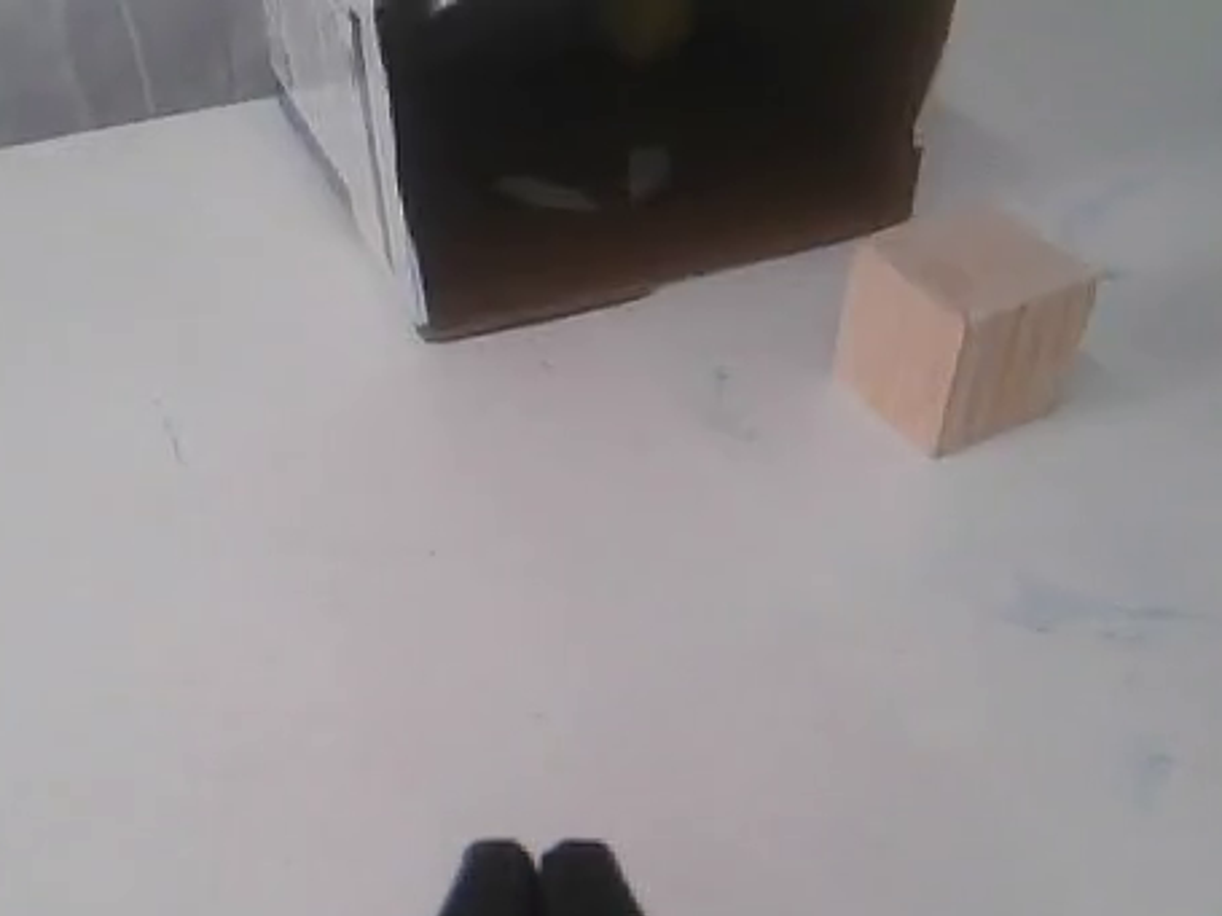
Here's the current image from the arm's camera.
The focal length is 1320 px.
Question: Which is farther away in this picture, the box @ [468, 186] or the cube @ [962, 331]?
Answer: box

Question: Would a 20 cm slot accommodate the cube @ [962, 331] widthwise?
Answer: yes

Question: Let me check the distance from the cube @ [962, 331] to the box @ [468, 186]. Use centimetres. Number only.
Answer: 19.7

